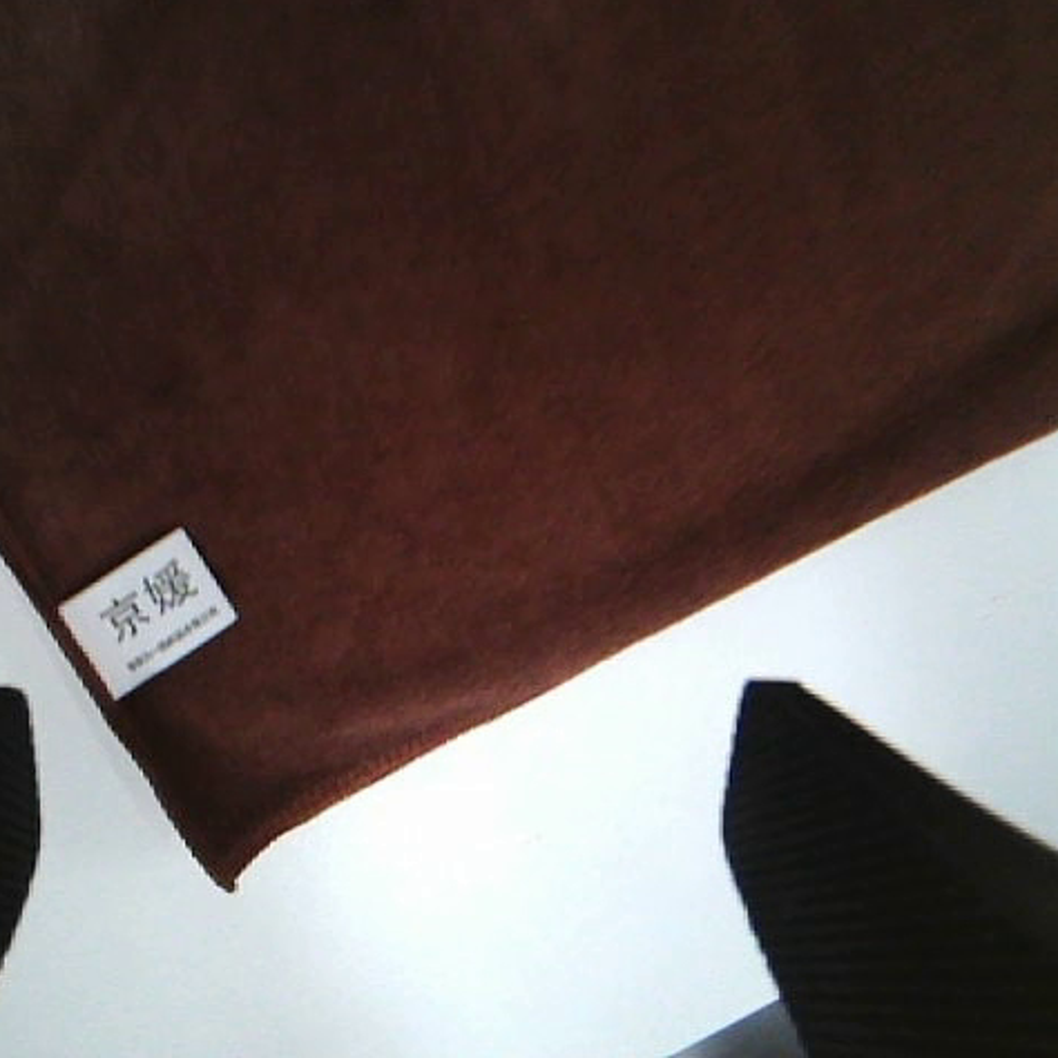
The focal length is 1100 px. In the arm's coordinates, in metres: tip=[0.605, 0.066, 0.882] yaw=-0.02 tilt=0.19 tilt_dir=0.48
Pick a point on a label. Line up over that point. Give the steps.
Label: pixel (146, 614)
Spot straight below the gripper: (267, 435)
Error right in the picture ≈ -0.030 m
Error up in the picture ≈ -0.044 m
Picture right, in the arm's axes = (cos(yaw), sin(yaw)) = (cos(-0.02), sin(-0.02)) = (1.000, -0.020)
Picture up, in the arm's axes = (-sin(yaw), cos(yaw)) = (0.020, 1.000)
Move = error right × picture right + error up × picture up = -0.030 × (1.000, -0.020) + (-0.044) × (0.020, 1.000) = (-0.031, -0.043) m
Target = tip + move = (0.605, 0.066) + (-0.031, -0.043) = (0.574, 0.023) m
Distance to move = √((-0.031)² + (-0.043)²) = 0.053 m
Already lined up (within 0.02 m)? 0.053 ≥ 0.02, so no
